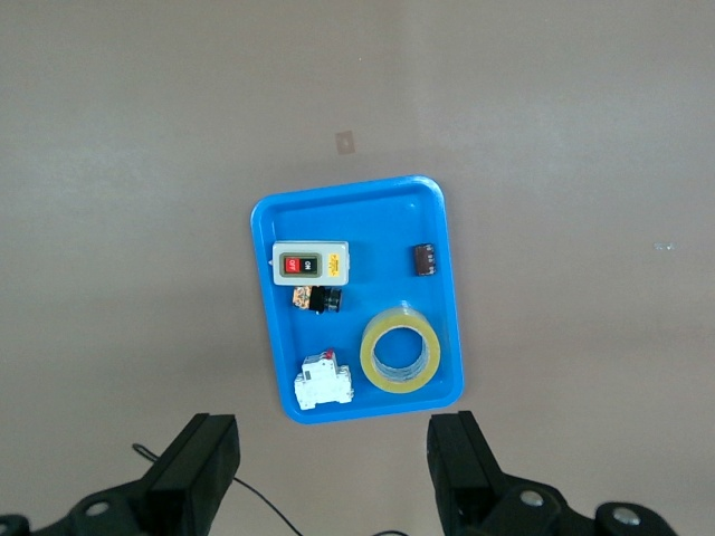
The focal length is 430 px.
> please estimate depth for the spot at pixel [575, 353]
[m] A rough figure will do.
about 0.64 metres
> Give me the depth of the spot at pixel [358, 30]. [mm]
about 577 millimetres
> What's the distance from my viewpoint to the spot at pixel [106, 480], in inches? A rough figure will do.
about 27 inches
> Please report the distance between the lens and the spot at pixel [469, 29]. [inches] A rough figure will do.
about 23 inches
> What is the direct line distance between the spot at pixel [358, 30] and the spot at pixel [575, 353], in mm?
about 554 millimetres
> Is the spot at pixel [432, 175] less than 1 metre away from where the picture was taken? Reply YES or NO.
YES
